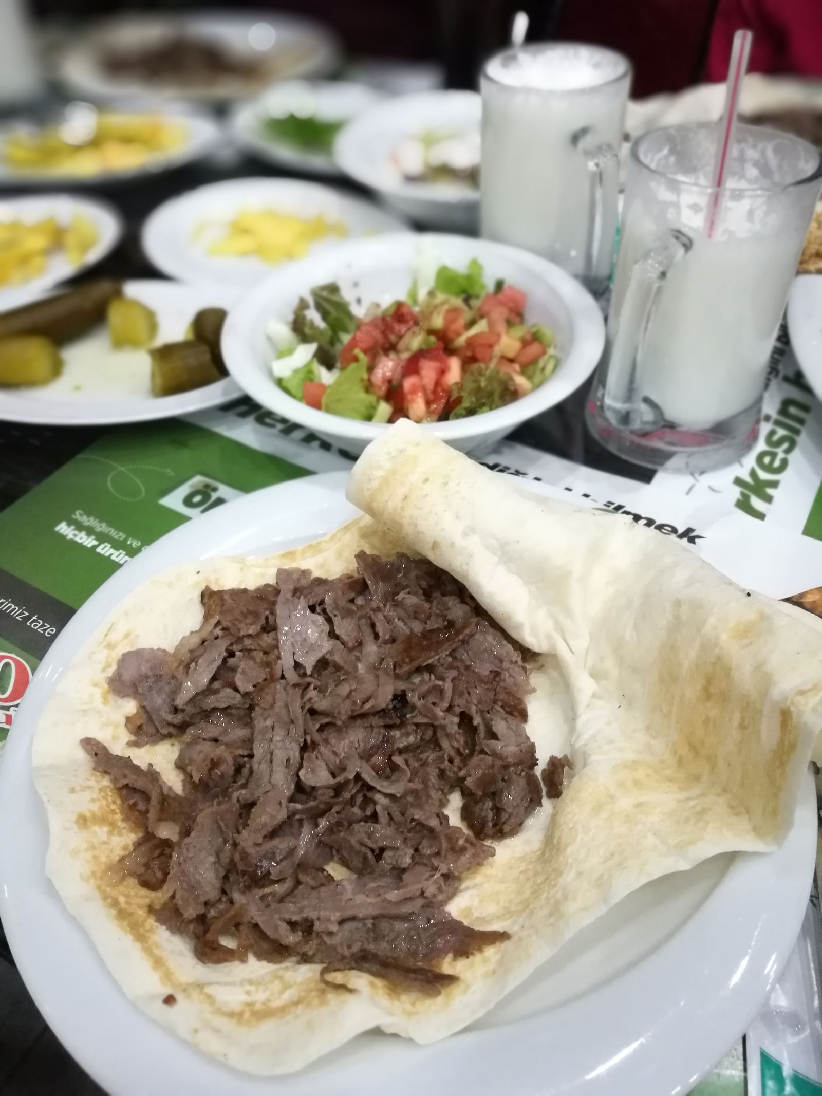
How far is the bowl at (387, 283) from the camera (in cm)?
46.8
